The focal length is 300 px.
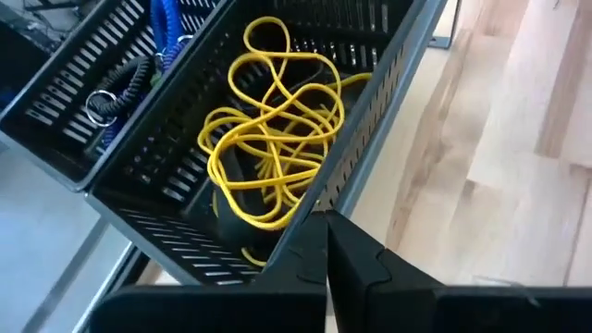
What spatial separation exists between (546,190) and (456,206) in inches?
2.85

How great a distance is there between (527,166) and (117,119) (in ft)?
1.093

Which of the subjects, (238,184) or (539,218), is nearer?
(238,184)

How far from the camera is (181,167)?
0.174m

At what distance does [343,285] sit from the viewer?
78mm

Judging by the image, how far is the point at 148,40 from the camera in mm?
241

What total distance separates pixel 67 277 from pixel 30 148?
1673mm

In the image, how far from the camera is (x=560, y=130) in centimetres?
26.8

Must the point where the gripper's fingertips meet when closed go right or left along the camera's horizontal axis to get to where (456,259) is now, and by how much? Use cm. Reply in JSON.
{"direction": "right", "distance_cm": 12.3}

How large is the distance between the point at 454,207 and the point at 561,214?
7.9cm

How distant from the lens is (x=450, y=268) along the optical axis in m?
0.250

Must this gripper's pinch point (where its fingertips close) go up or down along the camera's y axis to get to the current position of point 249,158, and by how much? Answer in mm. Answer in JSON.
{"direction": "up", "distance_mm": 25}

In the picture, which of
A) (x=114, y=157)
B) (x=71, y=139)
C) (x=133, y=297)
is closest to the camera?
(x=133, y=297)

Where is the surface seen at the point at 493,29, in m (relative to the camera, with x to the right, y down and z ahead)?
(0.218, -0.157, 0.331)

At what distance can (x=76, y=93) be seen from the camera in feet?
0.696

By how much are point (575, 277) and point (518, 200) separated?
2.60 inches

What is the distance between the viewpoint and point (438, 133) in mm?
300

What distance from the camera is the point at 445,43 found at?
339 mm

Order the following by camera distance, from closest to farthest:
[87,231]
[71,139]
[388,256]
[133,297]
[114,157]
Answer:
[133,297], [388,256], [114,157], [71,139], [87,231]

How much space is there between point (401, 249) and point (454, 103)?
0.531ft

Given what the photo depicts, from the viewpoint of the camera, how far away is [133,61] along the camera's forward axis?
0.204 metres

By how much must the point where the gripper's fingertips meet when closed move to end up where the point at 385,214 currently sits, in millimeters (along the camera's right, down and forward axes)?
(72, 23, 174)

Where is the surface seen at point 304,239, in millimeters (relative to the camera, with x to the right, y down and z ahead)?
(2, 19, 80)

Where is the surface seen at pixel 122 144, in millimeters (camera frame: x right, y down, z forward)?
(-87, -12, 147)

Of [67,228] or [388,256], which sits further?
[67,228]

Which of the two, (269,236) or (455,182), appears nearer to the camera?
(269,236)

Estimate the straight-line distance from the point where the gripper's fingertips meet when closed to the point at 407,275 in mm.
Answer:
49
